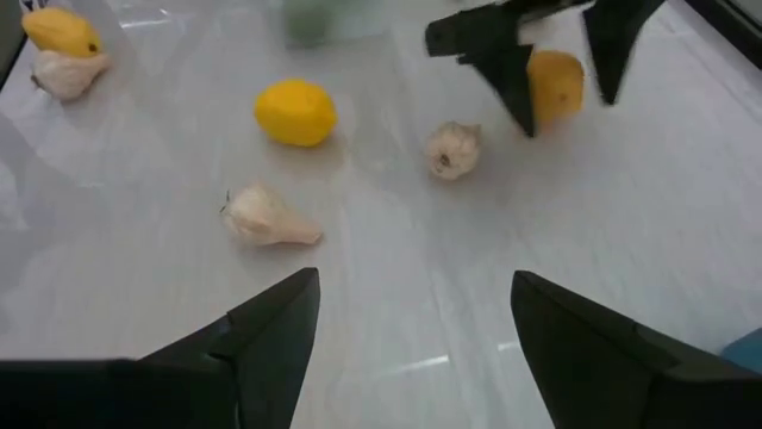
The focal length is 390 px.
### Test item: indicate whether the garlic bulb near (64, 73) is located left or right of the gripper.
left

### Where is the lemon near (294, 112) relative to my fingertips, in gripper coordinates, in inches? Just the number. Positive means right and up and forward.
[-3.1, 1.0, 8.1]

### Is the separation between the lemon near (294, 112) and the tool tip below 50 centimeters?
Yes.

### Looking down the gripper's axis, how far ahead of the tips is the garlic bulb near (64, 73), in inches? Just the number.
10.4

